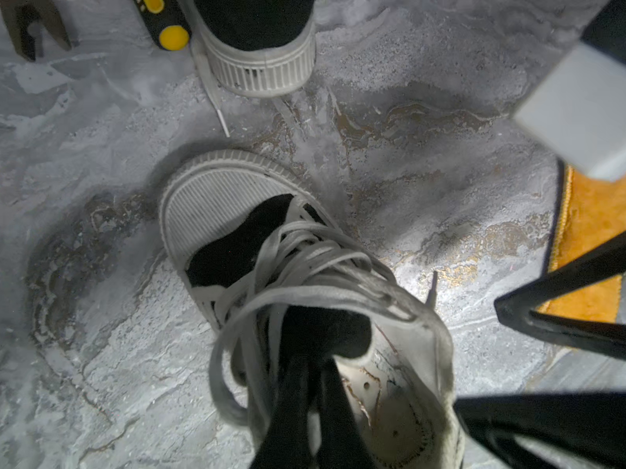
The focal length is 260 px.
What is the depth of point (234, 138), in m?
0.190
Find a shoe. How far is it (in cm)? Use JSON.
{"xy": [257, 34], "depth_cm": 14.1}
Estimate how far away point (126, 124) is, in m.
0.184
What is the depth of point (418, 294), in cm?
20.0
